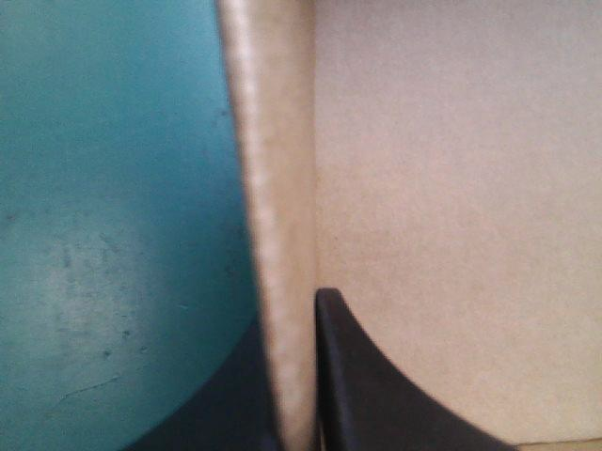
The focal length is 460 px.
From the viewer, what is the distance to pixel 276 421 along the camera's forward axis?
0.066 metres

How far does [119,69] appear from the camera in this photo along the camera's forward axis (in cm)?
20.7

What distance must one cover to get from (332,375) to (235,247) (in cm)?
13.9

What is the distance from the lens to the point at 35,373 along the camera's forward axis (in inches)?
8.52

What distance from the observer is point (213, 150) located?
0.689 ft

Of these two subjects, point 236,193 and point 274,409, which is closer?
point 274,409

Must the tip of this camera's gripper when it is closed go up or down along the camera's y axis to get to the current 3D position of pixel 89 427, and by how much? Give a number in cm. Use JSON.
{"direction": "down", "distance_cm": 7.3}

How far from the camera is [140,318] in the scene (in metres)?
0.217

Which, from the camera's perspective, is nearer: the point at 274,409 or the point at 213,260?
the point at 274,409

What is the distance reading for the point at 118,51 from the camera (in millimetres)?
206

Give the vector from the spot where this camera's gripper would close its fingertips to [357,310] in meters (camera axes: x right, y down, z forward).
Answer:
(0.022, 0.011, 0.061)

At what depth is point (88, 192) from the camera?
211mm

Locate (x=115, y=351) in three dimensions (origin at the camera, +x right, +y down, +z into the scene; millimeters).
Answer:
(-84, 70, 218)

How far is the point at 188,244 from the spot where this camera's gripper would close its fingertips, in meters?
0.108

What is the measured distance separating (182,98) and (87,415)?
15.3 centimetres

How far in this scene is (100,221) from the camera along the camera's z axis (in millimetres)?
212

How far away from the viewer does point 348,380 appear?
3.01 inches

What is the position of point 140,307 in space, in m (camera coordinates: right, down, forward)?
(-0.072, 0.049, 0.216)

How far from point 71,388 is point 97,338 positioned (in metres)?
0.026

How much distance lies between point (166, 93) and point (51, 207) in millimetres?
73

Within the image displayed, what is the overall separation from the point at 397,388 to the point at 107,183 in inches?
6.87

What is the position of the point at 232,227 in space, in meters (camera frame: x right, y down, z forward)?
(-0.030, 0.012, 0.213)

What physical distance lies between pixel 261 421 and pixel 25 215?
0.188 meters

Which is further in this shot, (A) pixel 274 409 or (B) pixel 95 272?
(B) pixel 95 272

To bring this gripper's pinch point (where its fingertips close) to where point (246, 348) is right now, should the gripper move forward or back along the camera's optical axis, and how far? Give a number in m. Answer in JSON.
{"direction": "back", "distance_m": 0.031}
